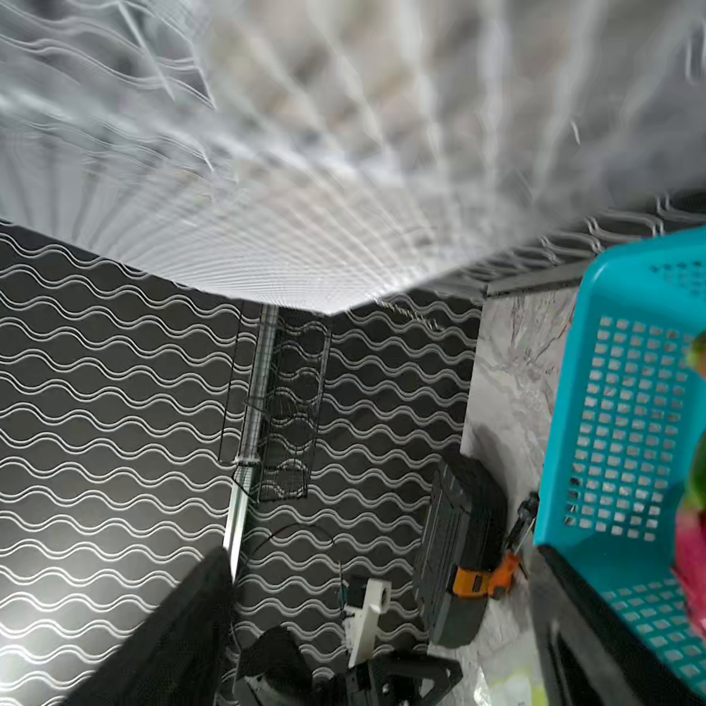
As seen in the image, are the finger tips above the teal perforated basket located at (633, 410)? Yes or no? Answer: No.
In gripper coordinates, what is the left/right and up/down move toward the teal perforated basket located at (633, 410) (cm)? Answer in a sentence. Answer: The alignment correction needed for the teal perforated basket located at (633, 410) in the end effector's frame is 20.7 cm to the right and 10.5 cm down.
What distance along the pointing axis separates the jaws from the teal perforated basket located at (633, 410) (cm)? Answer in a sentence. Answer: The remaining forward travel before the fingers are even with the teal perforated basket is 21.4 cm.
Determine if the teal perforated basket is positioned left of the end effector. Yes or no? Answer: no
